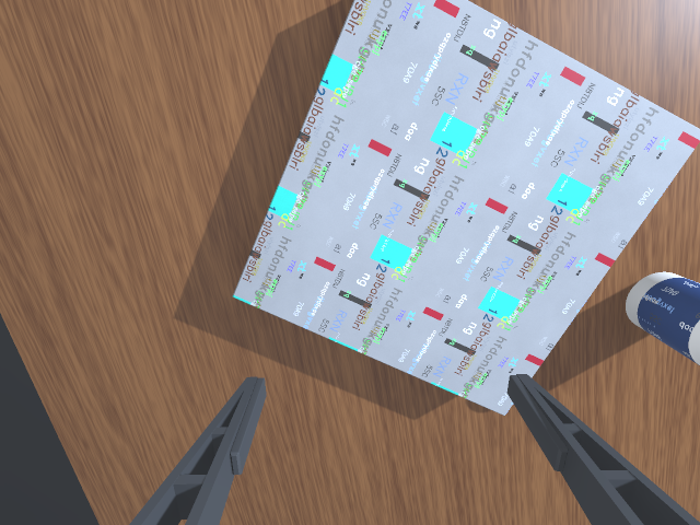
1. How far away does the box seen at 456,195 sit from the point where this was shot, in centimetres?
26.1 cm.
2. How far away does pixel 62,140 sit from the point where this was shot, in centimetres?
30.7 cm.
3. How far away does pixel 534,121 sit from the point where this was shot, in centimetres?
24.6 cm.
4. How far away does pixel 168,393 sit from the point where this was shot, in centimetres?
37.3 cm.
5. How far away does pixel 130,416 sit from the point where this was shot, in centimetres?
38.2 cm.
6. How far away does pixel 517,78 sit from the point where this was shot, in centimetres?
23.9 cm.
